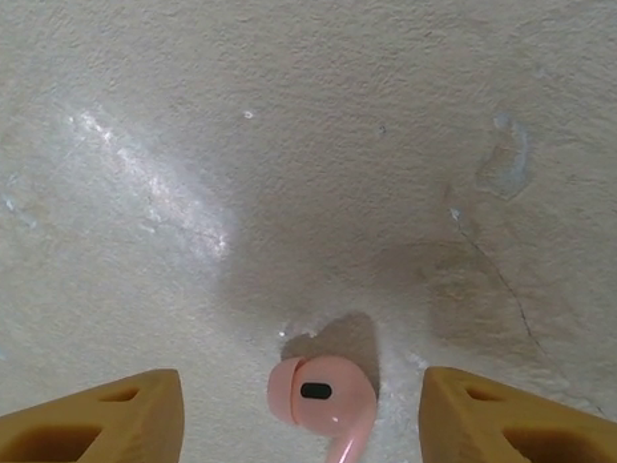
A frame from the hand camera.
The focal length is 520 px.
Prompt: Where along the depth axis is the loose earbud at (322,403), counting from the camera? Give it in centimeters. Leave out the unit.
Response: 10.6

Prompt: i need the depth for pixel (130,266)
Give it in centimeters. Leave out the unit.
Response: 11.7

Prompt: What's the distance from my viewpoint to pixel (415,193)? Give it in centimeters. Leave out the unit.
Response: 9.8

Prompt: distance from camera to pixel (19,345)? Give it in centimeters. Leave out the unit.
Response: 13.1

